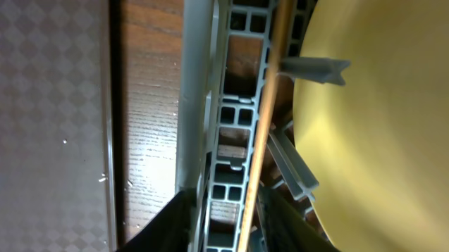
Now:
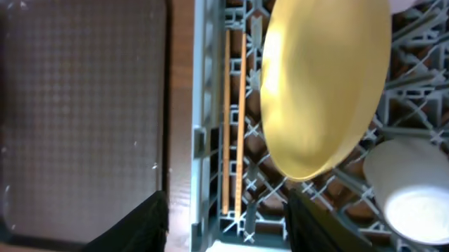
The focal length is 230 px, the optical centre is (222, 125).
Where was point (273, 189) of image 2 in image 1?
hidden
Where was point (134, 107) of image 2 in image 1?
[54, 78]
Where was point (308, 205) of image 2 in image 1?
on the gripper
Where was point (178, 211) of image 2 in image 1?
hidden
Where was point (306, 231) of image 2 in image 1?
on the gripper
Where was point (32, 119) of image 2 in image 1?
out of view
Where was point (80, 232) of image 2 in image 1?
out of view
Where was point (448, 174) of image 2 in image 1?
out of view
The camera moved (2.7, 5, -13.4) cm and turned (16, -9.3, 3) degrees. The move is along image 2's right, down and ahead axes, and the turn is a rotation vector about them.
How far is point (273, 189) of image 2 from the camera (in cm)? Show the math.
Same point in image 1: hidden, so can't triangulate
Depth by eye ≈ 29.0 cm
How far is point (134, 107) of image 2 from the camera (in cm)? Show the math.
Same point in image 1: (54, 78)
Lens distortion: small
Without the rotation = (54, 78) rotated by (-16, 9.3, -3) degrees = (107, 151)
Shift in y = 151 − 107 = 44 px
Pixels from centre = 151 − 125 = 26 px
Depth = (focal length × move down − pixels from centre × move ahead) ÷ shift = (230 × 5 − 26 × (-13.4)) ÷ 44 = (1150 − (-348.4)) ÷ 44 = 1498.4 ÷ 44 = 34.1 cm
